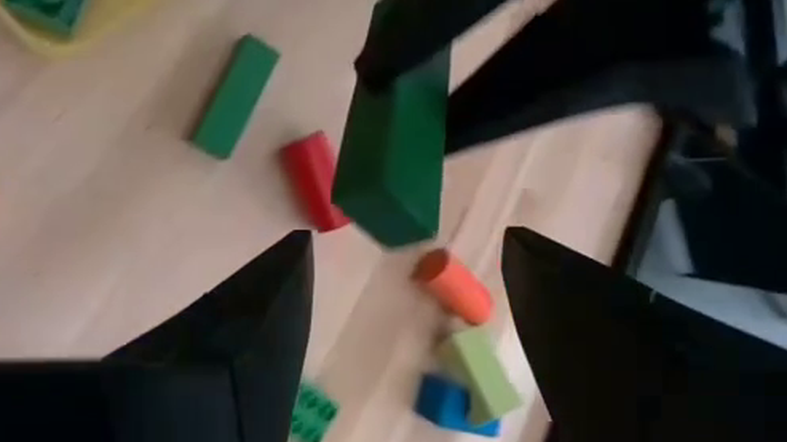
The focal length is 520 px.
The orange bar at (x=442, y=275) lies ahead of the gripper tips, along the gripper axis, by 8.8 in.
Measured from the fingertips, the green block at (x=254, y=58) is 9.2 in away.
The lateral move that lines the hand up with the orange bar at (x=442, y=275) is 2.0 in right.
